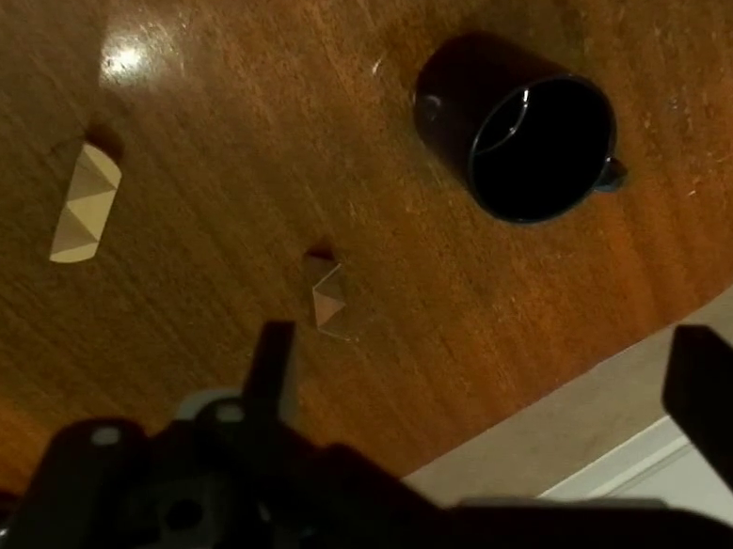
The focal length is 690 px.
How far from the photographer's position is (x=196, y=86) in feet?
1.259

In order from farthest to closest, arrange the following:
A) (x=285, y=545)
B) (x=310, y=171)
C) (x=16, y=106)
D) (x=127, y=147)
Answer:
(x=310, y=171), (x=127, y=147), (x=16, y=106), (x=285, y=545)

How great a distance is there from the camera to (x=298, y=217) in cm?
44.2

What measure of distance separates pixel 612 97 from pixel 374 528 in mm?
436

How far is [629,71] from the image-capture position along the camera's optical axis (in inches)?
17.85

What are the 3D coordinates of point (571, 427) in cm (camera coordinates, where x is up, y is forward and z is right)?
(-39.3, 179.0, 52.5)

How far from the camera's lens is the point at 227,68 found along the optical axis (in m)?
0.384

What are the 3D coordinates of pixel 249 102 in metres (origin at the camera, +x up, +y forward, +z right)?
(0.099, 0.397, -0.067)

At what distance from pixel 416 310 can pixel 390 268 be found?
0.044 metres

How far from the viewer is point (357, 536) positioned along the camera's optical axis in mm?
81

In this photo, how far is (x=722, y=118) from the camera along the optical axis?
0.492 m

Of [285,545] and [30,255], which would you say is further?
[30,255]

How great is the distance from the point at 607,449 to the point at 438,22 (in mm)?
1716

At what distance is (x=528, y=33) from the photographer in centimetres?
42.1

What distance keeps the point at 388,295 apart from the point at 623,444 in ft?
5.340

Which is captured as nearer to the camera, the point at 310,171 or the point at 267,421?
the point at 267,421

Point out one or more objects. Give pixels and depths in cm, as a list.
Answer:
- brown block (329, 300): 45.9 cm
- tan faceted block (87, 204): 37.8 cm

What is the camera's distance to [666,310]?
0.574 metres
